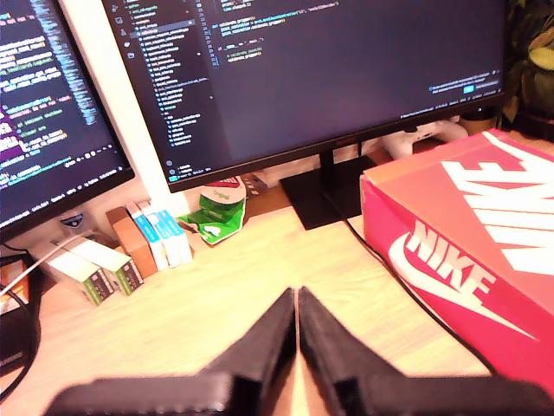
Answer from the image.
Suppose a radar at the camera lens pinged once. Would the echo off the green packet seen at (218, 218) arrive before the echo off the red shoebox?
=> no
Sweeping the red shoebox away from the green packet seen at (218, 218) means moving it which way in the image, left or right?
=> right
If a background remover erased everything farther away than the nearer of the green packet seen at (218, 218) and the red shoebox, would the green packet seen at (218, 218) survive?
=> no
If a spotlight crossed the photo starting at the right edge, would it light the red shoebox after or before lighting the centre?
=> before
